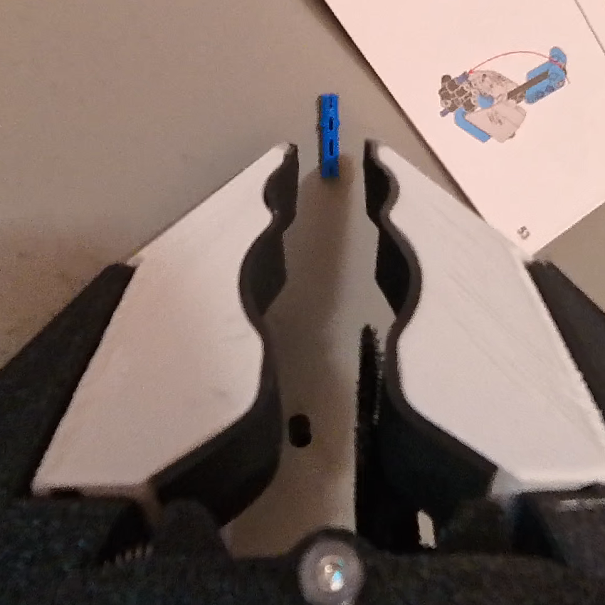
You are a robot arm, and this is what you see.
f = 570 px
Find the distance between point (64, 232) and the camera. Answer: 17 cm
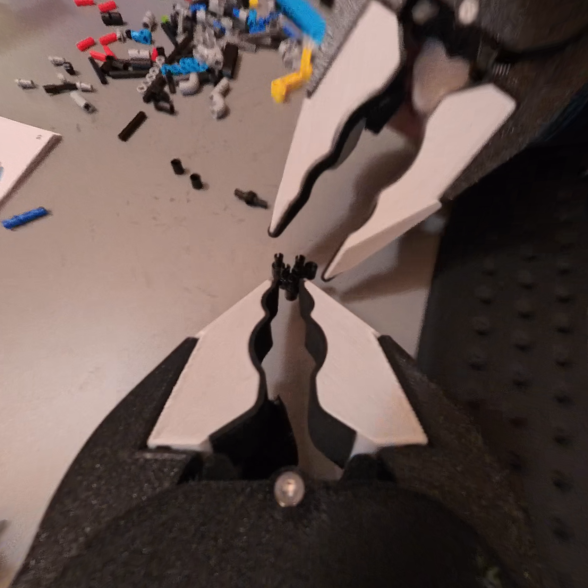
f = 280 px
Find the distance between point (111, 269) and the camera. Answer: 17 cm
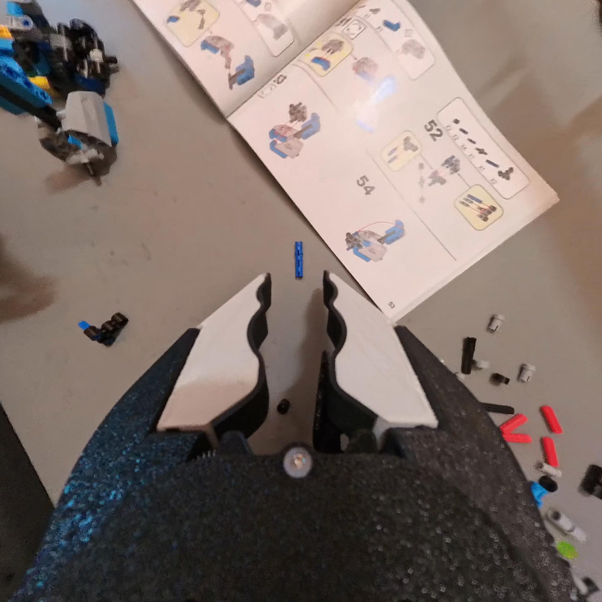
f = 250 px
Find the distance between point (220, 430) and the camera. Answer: 6 cm
